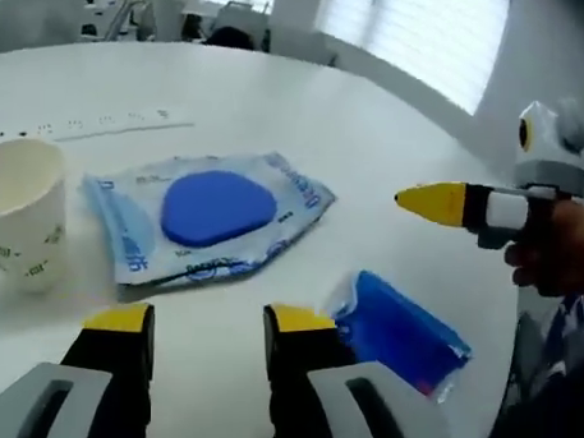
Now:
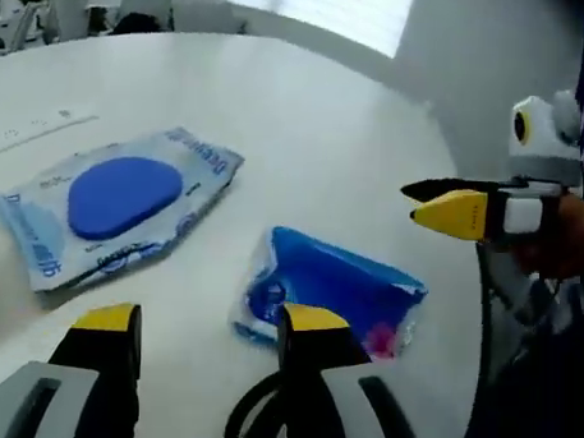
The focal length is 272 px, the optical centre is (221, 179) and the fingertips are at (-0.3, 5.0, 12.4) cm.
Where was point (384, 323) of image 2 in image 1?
[424, 380]
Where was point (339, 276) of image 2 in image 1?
[404, 328]
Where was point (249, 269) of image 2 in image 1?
[328, 305]
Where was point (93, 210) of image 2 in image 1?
[188, 216]
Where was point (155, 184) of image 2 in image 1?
[250, 204]
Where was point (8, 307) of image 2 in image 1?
[78, 289]
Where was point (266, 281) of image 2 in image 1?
[341, 320]
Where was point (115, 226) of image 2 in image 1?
[208, 237]
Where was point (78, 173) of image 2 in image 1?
[177, 176]
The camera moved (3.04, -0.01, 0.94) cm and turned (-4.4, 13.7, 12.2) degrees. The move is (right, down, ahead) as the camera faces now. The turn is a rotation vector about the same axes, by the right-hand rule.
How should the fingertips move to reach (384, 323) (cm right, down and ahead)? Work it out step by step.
Match in image 1: (424, 380)
Lens distortion: too large to triangulate
Estimated depth ~ 14.6 cm
Right of the camera ~ 11.5 cm
Down from the camera ~ 10.2 cm
From the fingertips = (right, down, depth) - fingertips = (11.5, 10.2, 14.6) - (-0.3, 5.0, 12.4) = (11.8, 5.2, 2.2) cm
Would closing now pinch that exact spot? no
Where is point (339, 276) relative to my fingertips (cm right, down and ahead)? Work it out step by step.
Match in image 1: (404, 328)
Lens distortion: too large to triangulate
Estimated depth ~ 16.2 cm
Right of the camera ~ 7.9 cm
Down from the camera ~ 6.5 cm
From the fingertips = (right, down, depth) - fingertips = (7.9, 6.5, 16.2) - (-0.3, 5.0, 12.4) = (8.2, 1.5, 3.8) cm
Would closing now pinch that exact spot? no
